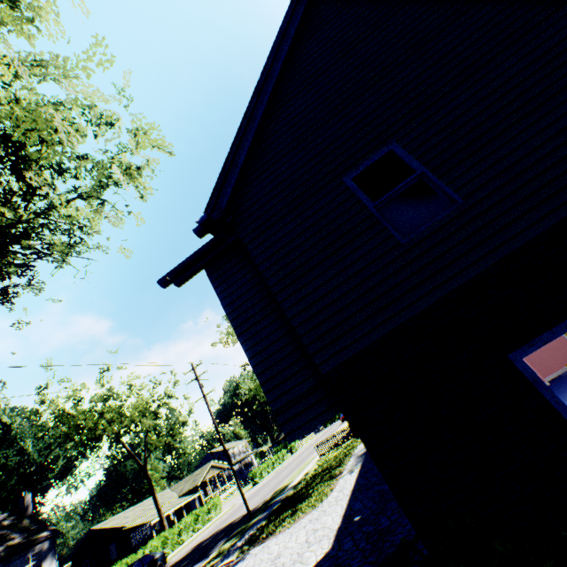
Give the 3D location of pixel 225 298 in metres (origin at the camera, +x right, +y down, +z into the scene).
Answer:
(-1.17, 0.30, 5.73)

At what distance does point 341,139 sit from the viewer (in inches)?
204

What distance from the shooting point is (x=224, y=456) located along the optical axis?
7019 centimetres

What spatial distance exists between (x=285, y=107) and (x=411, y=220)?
1071 cm

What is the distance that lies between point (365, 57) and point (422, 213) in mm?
10360

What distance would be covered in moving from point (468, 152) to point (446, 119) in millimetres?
741

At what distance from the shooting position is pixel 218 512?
1325 inches

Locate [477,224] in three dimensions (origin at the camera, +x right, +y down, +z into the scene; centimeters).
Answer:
(271, -82, 397)

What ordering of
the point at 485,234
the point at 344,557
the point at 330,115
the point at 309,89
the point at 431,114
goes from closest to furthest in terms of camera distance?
the point at 485,234, the point at 431,114, the point at 330,115, the point at 309,89, the point at 344,557

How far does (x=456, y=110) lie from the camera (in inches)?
179

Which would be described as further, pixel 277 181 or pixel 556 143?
pixel 277 181

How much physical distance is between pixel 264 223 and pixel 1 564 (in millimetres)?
39687

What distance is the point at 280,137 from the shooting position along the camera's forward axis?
5703mm

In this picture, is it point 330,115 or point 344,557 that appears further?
point 344,557

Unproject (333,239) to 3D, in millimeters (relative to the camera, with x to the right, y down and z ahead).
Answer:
(824, -722, 4668)

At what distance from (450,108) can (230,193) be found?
3915mm

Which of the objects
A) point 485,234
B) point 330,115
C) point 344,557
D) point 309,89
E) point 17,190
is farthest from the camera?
point 17,190

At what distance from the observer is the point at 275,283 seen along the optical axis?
4.81m

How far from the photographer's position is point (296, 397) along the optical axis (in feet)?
15.4

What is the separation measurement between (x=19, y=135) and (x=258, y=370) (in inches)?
271

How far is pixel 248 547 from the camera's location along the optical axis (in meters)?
13.6

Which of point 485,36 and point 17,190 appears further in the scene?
point 17,190

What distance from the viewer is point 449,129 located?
4.50 m
